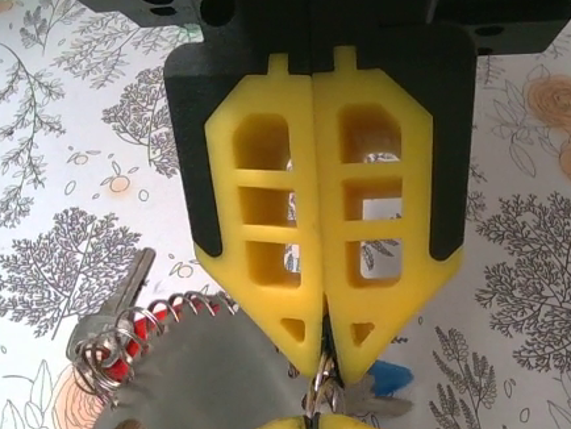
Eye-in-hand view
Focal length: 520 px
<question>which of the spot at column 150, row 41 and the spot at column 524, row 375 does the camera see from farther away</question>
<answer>The spot at column 150, row 41.</answer>
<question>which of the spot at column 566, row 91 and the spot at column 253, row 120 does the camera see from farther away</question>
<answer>The spot at column 566, row 91.</answer>
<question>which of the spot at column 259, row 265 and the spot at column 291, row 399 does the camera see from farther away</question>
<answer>The spot at column 291, row 399.</answer>
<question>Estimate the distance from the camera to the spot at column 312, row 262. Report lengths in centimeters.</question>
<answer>9.6cm.</answer>
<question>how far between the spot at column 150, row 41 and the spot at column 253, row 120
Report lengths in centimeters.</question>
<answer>23.2cm.</answer>
